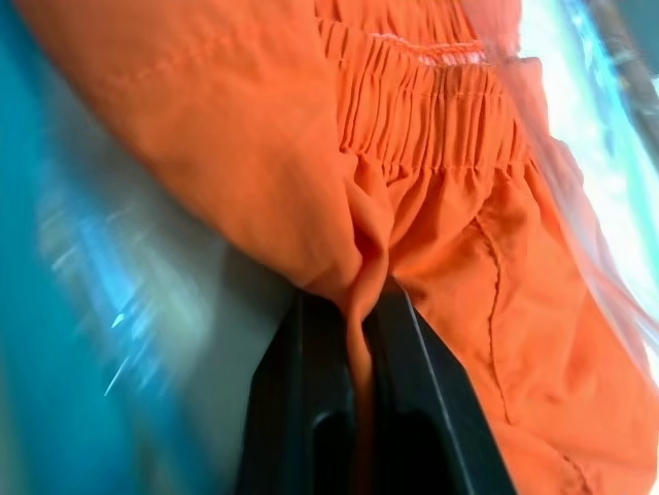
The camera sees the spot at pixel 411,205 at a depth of 0.10 meters.
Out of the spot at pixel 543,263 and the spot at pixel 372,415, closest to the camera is the spot at pixel 372,415.
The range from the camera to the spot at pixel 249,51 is 0.06 meters.
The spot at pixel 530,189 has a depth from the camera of 0.13 meters.
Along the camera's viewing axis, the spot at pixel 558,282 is 0.12 meters out.
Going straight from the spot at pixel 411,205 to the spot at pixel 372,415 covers 0.05 meters.
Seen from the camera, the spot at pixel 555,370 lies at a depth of 0.11 meters.
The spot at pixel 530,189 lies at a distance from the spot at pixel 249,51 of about 0.10 meters.
